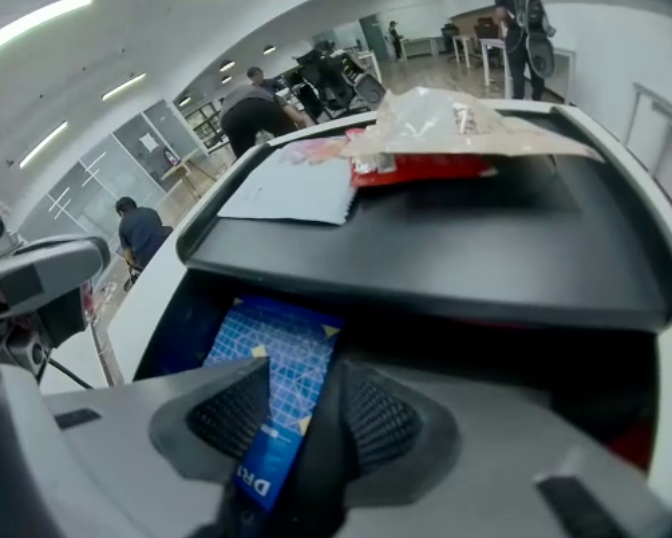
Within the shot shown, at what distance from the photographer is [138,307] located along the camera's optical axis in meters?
0.233

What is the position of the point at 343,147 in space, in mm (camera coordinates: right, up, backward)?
(6, 74, -112)

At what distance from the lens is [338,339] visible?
113mm

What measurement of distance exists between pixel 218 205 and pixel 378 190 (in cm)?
11.3

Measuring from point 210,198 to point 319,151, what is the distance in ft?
0.284

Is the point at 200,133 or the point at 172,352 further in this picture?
the point at 200,133

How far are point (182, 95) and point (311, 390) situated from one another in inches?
250.97

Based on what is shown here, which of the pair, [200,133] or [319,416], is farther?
[200,133]

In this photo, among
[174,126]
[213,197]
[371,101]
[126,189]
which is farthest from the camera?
[174,126]

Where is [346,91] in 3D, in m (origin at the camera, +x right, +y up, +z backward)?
(0.176, 2.043, -1.884)

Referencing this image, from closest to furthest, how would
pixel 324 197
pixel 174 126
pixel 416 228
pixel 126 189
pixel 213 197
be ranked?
1. pixel 416 228
2. pixel 324 197
3. pixel 213 197
4. pixel 126 189
5. pixel 174 126

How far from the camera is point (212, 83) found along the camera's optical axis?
10.129 feet

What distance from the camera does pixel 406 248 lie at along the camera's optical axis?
6.9 cm

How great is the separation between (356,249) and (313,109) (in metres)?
2.607

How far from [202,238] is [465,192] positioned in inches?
5.91

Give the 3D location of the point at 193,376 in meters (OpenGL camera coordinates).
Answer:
(-0.050, -0.040, -0.058)

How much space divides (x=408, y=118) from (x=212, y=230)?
13.6cm

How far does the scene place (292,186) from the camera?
10.5cm

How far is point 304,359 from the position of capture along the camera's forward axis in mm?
113

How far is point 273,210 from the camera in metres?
0.102

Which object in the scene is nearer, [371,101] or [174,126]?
[371,101]

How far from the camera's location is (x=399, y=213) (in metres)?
0.078

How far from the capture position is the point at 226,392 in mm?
59
